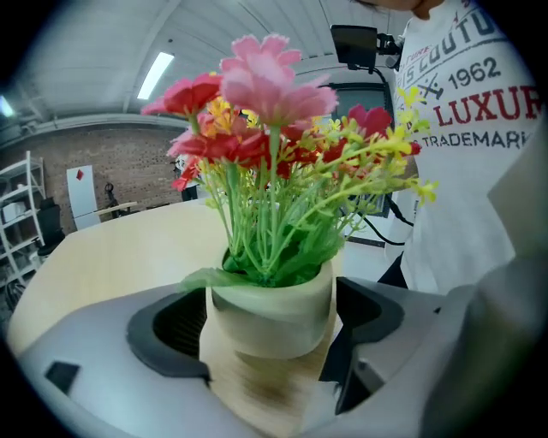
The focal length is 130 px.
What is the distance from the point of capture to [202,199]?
2.354 feet

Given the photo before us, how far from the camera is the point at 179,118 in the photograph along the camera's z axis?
2.553m

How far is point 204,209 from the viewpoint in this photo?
0.617 metres
